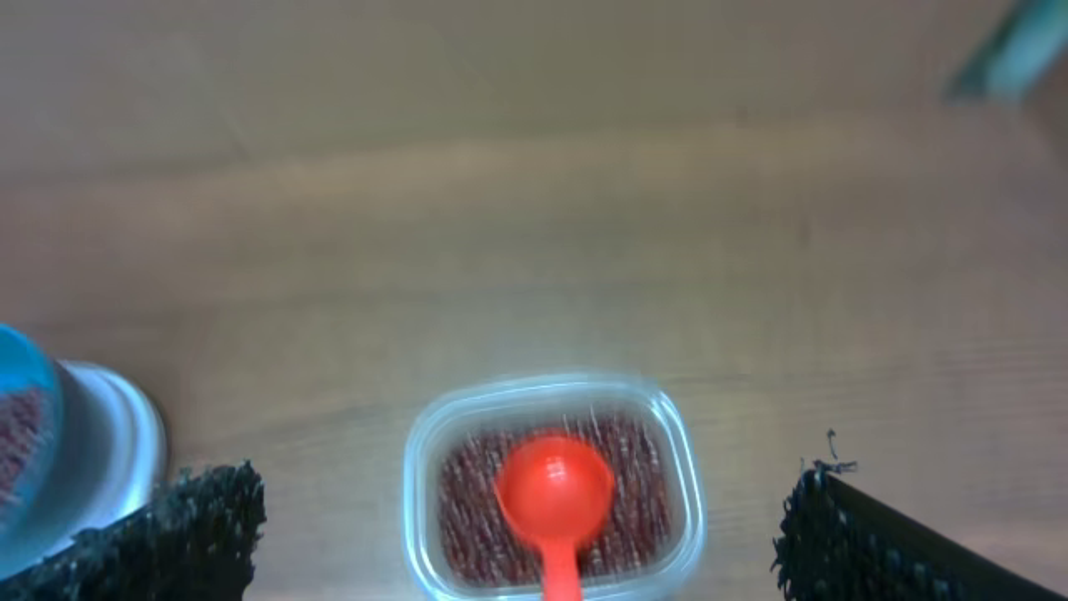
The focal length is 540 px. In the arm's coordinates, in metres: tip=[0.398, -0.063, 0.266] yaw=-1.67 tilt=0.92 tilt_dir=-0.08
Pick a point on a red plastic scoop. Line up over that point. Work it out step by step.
Red plastic scoop: pixel (554, 478)
Going straight down, the gripper lands at: (540, 557)
Error right in the image ≈ 0.009 m
Error up in the image ≈ 0.045 m
Image right, in the arm's axes = (cos(yaw), sin(yaw)) = (cos(-1.67), sin(-1.67)) = (-0.099, -0.995)
Image up, in the arm's axes = (-sin(yaw), cos(yaw)) = (0.995, -0.099)
Move = error right * image right + error up * image up = 0.009 * (-0.099, -0.995) + 0.045 * (0.995, -0.099) = (0.044, -0.013) m
Target = tip + move = (0.398, -0.063) + (0.044, -0.013) = (0.442, -0.076) m
Distance to move = sqrt(0.044^2 + (-0.013)^2) = 0.046 m
Lined up already (within 0.02 m)? 0.046 >= 0.02, so no
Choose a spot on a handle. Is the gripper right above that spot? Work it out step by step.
Handle: pixel (554, 551)
Going straight down, the gripper lands at: (540, 557)
Error right in the image ≈ 0.008 m
Error up in the image ≈ 0.003 m
Image right, in the arm's axes = (cos(yaw), sin(yaw)) = (cos(-1.67), sin(-1.67)) = (-0.099, -0.995)
Image up, in the arm's axes = (-sin(yaw), cos(yaw)) = (0.995, -0.099)
Move = error right * image right + error up * image up = 0.008 * (-0.099, -0.995) + 0.003 * (0.995, -0.099) = (0.002, -0.008) m
Target = tip + move = (0.398, -0.063) + (0.002, -0.008) = (0.400, -0.071) m
Distance to move = sqrt(0.002^2 + (-0.008)^2) = 0.008 m
Lined up (within 0.02 m)? 0.008 < 0.02, so yes
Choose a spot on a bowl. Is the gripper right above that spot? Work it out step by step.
Bowl: pixel (509, 403)
Going straight down, the gripper lands at: (540, 557)
Error right in the image ≈ -0.017 m
Error up in the image ≈ 0.082 m
Image right, in the arm's axes = (cos(yaw), sin(yaw)) = (cos(-1.67), sin(-1.67)) = (-0.099, -0.995)
Image up, in the arm's axes = (-sin(yaw), cos(yaw)) = (0.995, -0.099)
Move = error right * image right + error up * image up = -0.017 * (-0.099, -0.995) + 0.082 * (0.995, -0.099) = (0.083, 0.009) m
Target = tip + move = (0.398, -0.063) + (0.083, 0.009) = (0.481, -0.054) m
Distance to move = sqrt(0.083^2 + 0.009^2) = 0.083 m
Lined up (within 0.02 m)? 0.083 >= 0.02, so no
